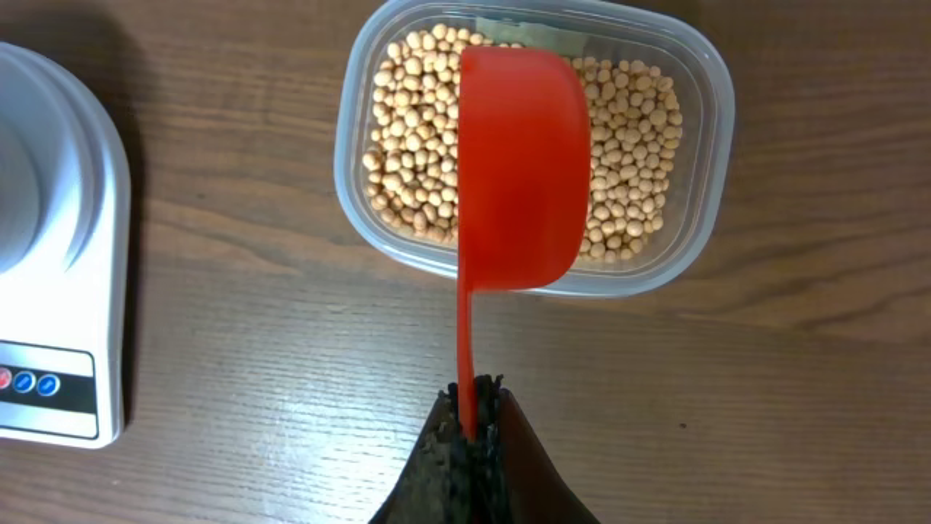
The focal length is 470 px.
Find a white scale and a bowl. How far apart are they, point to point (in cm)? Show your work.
White scale: pixel (63, 155), depth ≈ 23.4 cm
Bowl: pixel (579, 28), depth ≈ 19.6 cm
Gap across the image ≈ 25.3 cm
Depth gap = 23.4 - 19.6 = 3.8 cm
Total distance = sqrt(gap across the image^2 + depth gap^2) = sqrt(25.3^2 + 3.8^2) = 25.6 cm
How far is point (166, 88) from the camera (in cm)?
26.7
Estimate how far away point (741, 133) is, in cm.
25.8
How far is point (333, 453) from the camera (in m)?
0.28
